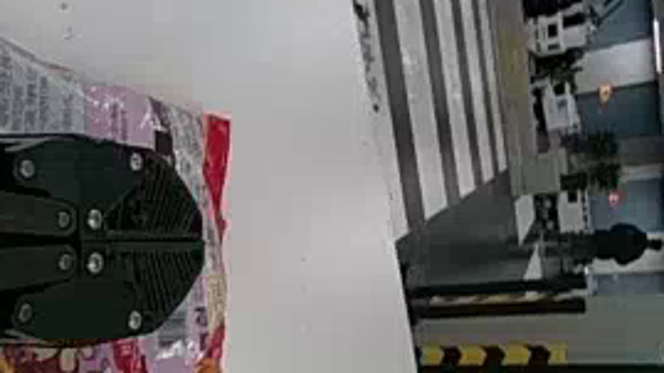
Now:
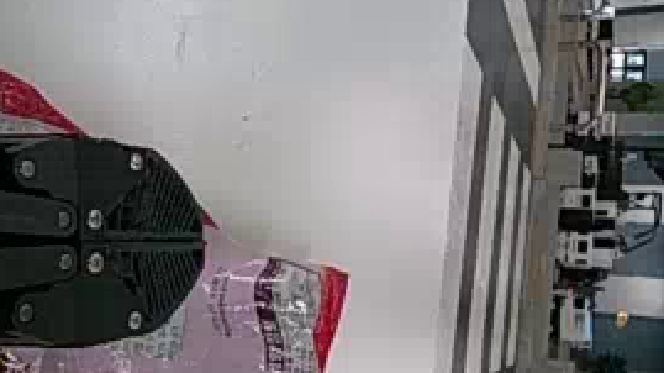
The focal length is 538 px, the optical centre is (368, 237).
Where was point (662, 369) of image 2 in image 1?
[653, 130]
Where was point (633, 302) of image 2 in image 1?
[614, 73]
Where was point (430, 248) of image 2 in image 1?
[346, 79]
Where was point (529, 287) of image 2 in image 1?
[506, 87]
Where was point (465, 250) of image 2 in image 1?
[430, 69]
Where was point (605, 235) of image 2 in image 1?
[574, 11]
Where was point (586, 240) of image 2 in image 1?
[555, 22]
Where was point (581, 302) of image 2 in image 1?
[561, 88]
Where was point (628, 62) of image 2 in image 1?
out of view
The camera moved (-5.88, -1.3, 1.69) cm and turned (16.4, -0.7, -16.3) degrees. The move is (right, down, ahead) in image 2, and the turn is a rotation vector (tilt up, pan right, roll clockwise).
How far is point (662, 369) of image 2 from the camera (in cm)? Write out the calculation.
In image 1: (653, 130)
Lens distortion: small
Corrected for the turn = (653, 130) rotated by (-16.4, 0.7, 16.3) degrees = (660, 369)
Disparity in x = 660 - 662 = -2 px, too small to triangulate
Estimated depth ~ 1339.5 cm
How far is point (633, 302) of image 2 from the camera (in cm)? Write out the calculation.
In image 1: (614, 73)
Lens distortion: small
Corrected for the turn = (614, 73) rotated by (-16.4, 0.7, 16.3) degrees = (629, 303)
Disparity in x = 629 - 633 = -4 px, too small to triangulate
Estimated depth ~ 1405.3 cm
